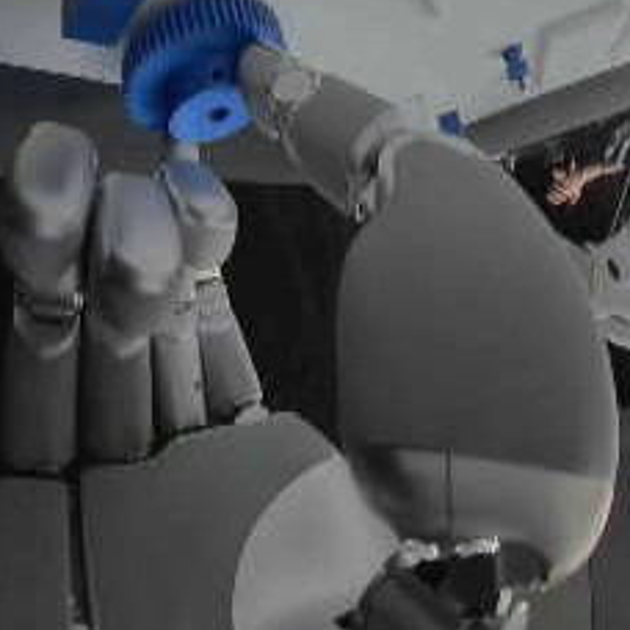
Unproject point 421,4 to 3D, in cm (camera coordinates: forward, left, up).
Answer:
(12.4, -4.6, 9.7)

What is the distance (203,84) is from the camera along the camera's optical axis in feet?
0.347

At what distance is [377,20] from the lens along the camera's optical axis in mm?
131

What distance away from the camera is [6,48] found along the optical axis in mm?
78

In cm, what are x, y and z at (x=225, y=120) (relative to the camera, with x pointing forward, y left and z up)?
(12.5, 3.3, 5.6)

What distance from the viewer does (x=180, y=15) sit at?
0.301 ft

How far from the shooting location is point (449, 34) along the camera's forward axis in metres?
0.154

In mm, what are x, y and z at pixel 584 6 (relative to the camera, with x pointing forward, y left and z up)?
(141, -150, 118)

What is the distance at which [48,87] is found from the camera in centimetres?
11.8

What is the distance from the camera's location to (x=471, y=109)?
0.297m

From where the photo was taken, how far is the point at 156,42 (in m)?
0.094

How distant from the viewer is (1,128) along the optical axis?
0.132 meters
